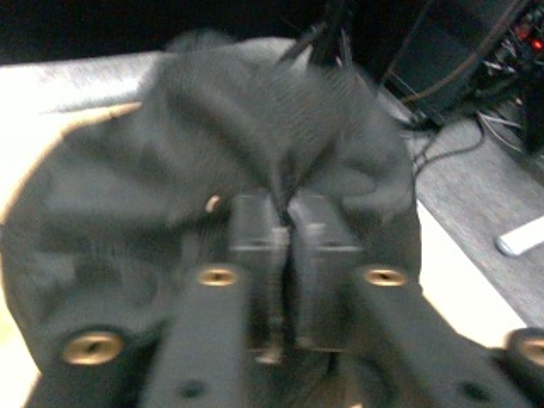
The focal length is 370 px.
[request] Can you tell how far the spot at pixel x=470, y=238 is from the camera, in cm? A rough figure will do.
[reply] Approximately 135 cm.
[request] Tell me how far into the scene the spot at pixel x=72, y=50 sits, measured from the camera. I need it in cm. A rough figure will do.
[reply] Its depth is about 112 cm.
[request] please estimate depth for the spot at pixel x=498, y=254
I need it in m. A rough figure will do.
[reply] Depth: 1.34 m.
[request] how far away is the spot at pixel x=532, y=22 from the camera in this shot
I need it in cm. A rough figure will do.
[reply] I'd say 162 cm.
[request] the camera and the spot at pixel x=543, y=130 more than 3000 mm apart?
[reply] no
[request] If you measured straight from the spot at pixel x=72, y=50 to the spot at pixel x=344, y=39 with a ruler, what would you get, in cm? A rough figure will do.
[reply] Around 99 cm.
